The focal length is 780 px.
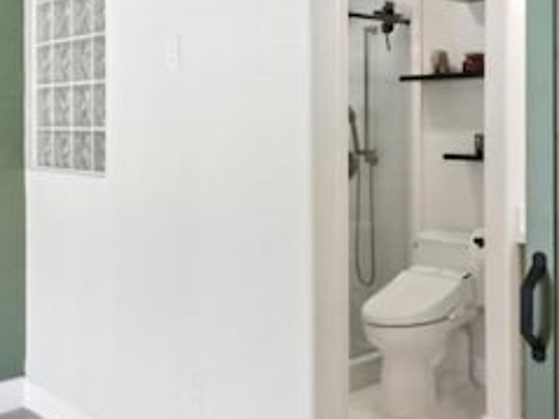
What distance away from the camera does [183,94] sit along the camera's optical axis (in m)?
2.91

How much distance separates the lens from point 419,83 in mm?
4138

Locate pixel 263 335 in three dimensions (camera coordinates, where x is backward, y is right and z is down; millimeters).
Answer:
(-2619, -41, 407)

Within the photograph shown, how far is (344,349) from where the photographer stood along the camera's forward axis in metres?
2.54

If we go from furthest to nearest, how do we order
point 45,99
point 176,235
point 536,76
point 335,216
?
point 45,99 → point 176,235 → point 335,216 → point 536,76

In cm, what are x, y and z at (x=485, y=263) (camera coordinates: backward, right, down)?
(-330, 89, 23)

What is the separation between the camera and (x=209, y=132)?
278 centimetres

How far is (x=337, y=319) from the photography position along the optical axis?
2507 mm

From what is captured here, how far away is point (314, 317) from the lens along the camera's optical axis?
2437 mm

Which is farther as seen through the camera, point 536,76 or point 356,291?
point 356,291

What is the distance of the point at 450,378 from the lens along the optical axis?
161 inches

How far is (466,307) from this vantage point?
3645 millimetres

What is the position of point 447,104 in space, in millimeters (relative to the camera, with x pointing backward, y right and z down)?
(-4055, 908, -564)

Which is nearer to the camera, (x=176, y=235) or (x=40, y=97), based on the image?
(x=176, y=235)

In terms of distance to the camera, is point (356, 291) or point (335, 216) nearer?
point (335, 216)

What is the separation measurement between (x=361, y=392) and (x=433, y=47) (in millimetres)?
1873

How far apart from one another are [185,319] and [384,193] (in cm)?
167

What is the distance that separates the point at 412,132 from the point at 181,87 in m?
1.67

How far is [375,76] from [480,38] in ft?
2.03

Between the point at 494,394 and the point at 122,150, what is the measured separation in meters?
1.85

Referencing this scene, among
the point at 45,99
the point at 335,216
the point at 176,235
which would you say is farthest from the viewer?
the point at 45,99

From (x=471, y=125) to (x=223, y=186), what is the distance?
5.69 ft

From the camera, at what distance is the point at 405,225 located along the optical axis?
4.29 metres
